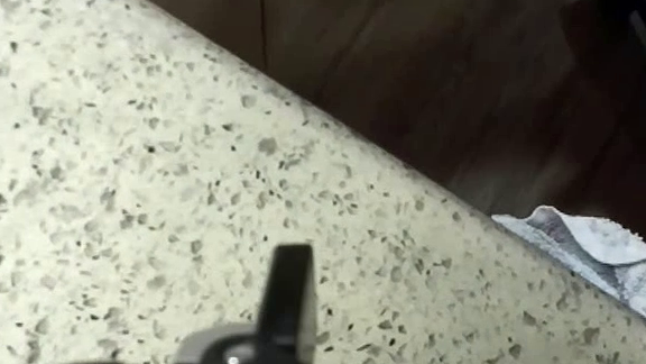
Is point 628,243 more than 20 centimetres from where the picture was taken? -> yep
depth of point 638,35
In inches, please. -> about 47.3 inches
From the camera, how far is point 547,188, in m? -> about 1.157 metres
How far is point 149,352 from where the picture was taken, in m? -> about 0.256 metres
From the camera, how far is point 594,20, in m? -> about 1.203 metres
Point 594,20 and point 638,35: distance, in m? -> about 0.070 metres
